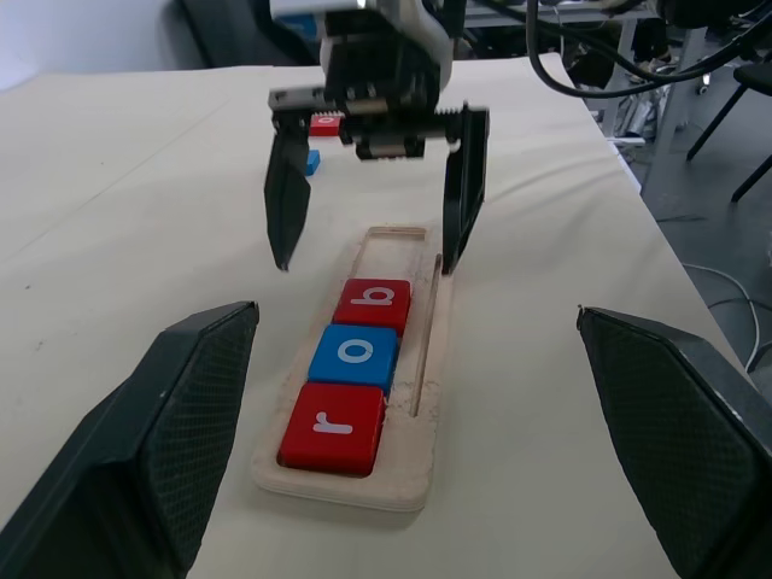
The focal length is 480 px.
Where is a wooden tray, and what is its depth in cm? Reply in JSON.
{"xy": [392, 252], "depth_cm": 24.0}
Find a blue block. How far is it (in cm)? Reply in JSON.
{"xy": [355, 355], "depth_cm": 17.8}
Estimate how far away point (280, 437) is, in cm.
15.4
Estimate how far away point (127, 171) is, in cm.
39.0
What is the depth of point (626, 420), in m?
0.084
